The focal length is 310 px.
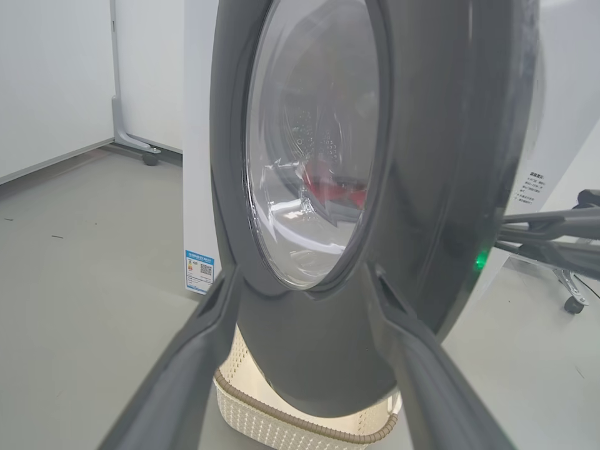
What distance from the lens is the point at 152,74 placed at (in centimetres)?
110.3

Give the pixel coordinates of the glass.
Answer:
(334,190)

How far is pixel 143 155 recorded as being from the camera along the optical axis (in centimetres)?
124.2

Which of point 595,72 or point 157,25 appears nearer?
point 595,72

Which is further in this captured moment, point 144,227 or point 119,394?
point 144,227

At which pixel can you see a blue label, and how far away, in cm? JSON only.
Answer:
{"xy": [200, 270], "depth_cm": 66.2}

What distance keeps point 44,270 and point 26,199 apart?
361mm

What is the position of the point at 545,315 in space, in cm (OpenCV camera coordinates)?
(80.6, 29.5, 96.8)

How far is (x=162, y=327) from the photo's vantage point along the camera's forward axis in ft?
2.050

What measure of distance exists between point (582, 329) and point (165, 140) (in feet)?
5.342

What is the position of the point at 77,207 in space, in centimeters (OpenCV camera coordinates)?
(-66.9, -5.2, 90.6)

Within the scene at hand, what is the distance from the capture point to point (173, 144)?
1218 mm

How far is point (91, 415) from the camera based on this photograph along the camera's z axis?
1.474 feet

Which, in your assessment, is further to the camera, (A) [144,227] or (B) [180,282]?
(A) [144,227]

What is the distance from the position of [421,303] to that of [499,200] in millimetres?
51

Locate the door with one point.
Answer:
(428,157)

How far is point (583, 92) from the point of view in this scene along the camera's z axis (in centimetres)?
38.2

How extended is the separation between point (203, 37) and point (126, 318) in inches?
21.52

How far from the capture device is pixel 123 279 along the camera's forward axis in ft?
2.330

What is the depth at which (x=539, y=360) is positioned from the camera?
782mm
